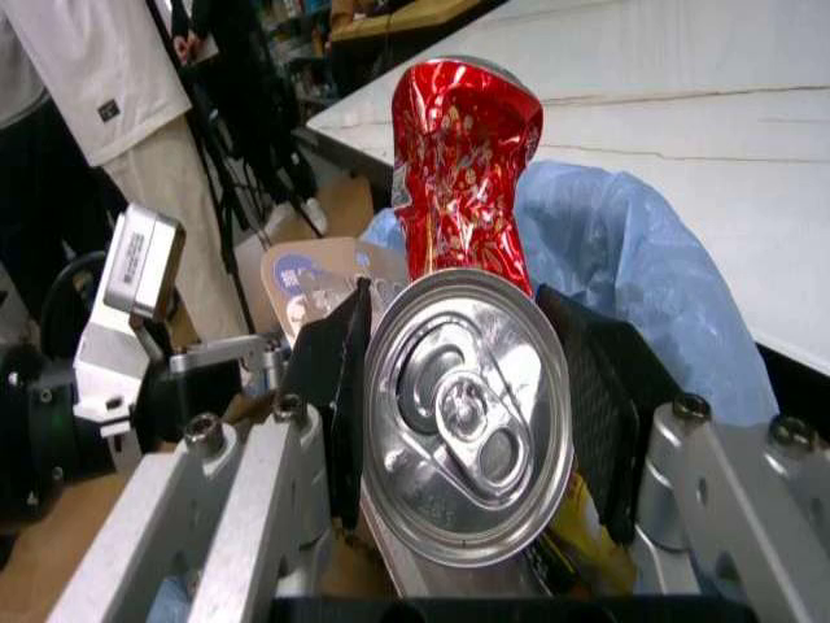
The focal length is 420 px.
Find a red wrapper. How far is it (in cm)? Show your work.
Location: (464, 120)
Edge pixels: (394, 170), (517, 178)
Span in the image = √((517 − 394)² + (178 − 170)²) = 123 px
Physical span ≈ 4.6 cm
Depth = focal length × physical span / span in the image = 420 × 4.6 / 123 = 15.7 cm
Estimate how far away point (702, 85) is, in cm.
34.3
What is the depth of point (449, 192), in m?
0.149
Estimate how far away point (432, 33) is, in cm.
144.8
